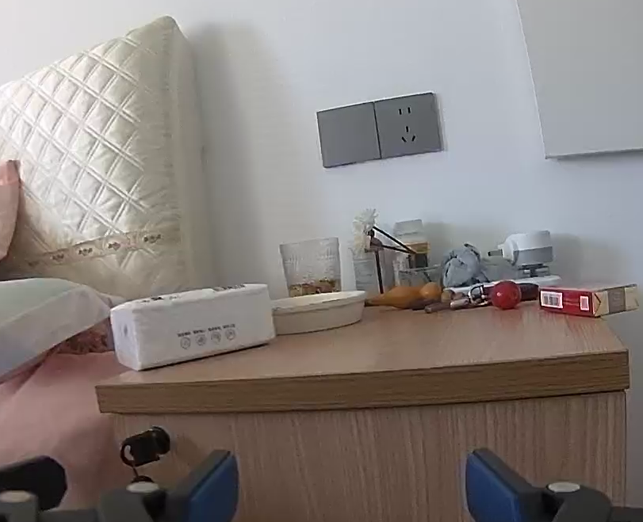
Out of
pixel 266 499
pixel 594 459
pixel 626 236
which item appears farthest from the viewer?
pixel 626 236

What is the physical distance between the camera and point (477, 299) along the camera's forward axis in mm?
625

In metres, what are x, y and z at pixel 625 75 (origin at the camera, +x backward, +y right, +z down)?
(-0.696, 0.404, -0.261)

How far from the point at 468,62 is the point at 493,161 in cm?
14.9

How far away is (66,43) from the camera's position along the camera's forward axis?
992 millimetres

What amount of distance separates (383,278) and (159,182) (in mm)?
340

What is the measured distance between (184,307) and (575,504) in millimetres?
452

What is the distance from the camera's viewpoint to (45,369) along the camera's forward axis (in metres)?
0.600

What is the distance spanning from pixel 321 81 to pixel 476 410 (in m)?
0.621

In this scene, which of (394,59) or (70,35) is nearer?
(394,59)

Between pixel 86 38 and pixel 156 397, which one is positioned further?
pixel 86 38

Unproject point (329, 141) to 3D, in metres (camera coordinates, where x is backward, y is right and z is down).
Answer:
(-0.851, 0.011, -0.175)

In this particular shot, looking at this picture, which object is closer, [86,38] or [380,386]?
[380,386]

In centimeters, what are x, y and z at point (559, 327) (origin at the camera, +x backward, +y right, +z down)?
(-43.1, 18.5, 4.9)

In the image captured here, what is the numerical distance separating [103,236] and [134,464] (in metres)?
0.464

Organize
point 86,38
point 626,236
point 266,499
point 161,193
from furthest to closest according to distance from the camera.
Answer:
point 86,38, point 161,193, point 626,236, point 266,499

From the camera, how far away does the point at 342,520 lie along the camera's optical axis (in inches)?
15.51

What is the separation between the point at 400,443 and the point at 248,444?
0.375ft

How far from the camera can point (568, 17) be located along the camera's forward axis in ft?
2.343

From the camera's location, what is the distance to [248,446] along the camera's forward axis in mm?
415

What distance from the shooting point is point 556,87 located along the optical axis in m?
0.730

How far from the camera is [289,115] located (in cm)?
86.9

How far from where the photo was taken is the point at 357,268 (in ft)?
2.614
